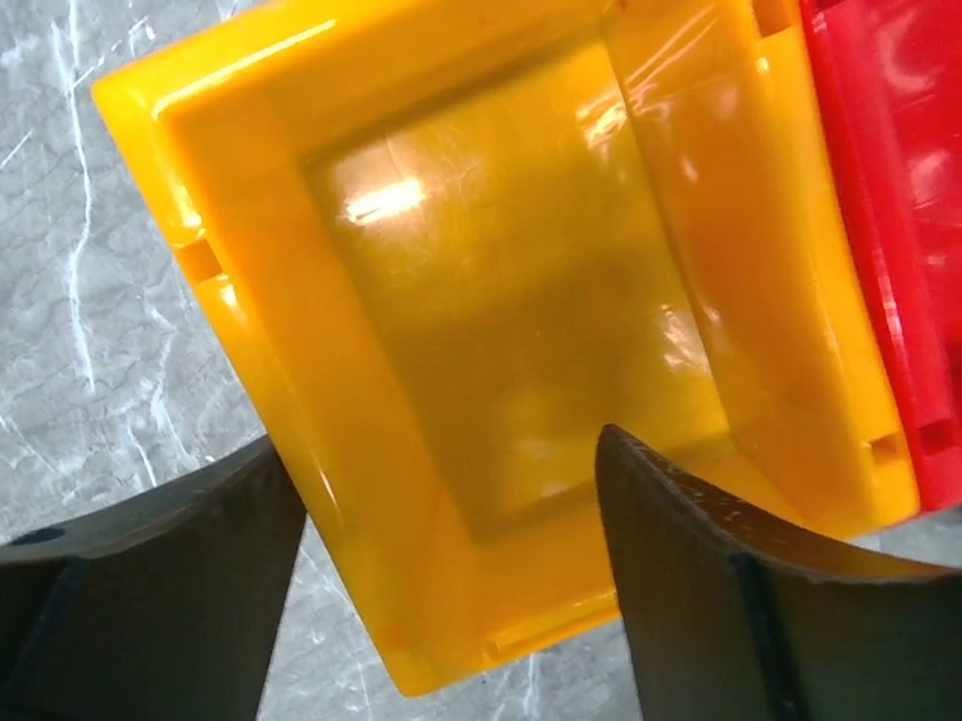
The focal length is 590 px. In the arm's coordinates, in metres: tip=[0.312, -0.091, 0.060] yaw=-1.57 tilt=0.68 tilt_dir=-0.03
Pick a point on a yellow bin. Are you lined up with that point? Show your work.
Yellow bin: at (475, 232)
Spot straight below the gripper: (459, 389)
Gap right in the picture ≈ 0.005 m
Gap up in the picture ≈ 0.051 m
Picture right, in the arm's axes = (cos(yaw), sin(yaw)) = (cos(-1.57), sin(-1.57)) = (0.001, -1.000)
Picture up, in the arm's axes = (-sin(yaw), cos(yaw)) = (1.000, 0.001)
Move = gap right · picture right + gap up · picture up = 0.005 · (0.001, -1.000) + 0.051 · (1.000, 0.001) = (0.051, -0.005) m
Target = tip + move = (0.312, -0.091) + (0.051, -0.005) = (0.363, -0.096) m
Distance to move = √(0.051² + (-0.005)²) = 0.051 m
Lined up (within 0.02 m)? 0.051 ≥ 0.02, so no
